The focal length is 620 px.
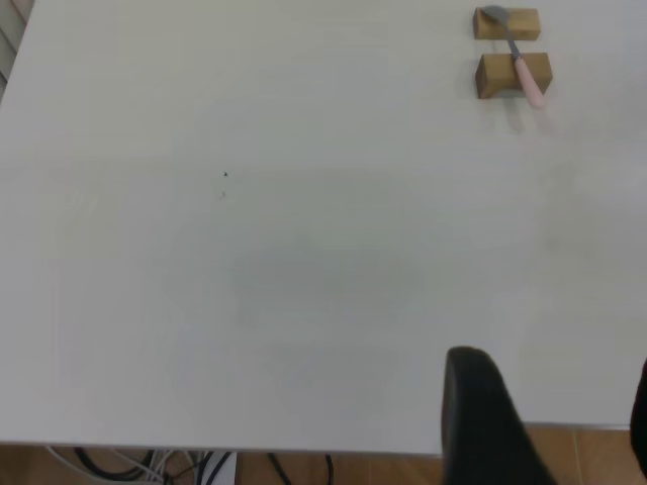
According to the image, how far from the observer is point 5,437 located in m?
0.45

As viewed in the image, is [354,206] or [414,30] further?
[414,30]

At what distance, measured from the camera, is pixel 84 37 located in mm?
615

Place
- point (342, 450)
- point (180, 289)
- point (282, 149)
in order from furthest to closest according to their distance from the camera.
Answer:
point (282, 149)
point (180, 289)
point (342, 450)

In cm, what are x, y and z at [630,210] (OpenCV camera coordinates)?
(25.6, -3.4, 53.4)

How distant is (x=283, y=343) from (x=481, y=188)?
220 millimetres

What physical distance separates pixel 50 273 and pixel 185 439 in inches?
7.04

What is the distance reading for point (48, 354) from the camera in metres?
0.48

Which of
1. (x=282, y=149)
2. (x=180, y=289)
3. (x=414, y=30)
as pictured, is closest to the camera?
(x=180, y=289)

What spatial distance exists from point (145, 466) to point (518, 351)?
101.5cm

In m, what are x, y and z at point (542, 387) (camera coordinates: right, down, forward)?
(0.159, 0.103, 0.467)

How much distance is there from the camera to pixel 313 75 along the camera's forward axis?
0.60 m

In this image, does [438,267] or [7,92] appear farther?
[7,92]

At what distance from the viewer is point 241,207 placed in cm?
53.3

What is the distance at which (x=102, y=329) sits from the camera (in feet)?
1.59

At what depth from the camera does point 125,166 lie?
55.1 cm

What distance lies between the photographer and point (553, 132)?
56.9 centimetres

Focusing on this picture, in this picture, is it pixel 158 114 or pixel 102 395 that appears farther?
pixel 158 114

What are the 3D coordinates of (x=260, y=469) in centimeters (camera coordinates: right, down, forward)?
(-14.2, 44.6, 126.3)

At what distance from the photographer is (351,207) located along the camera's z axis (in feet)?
1.75

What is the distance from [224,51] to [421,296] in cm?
31.3

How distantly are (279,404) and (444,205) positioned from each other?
0.22 metres
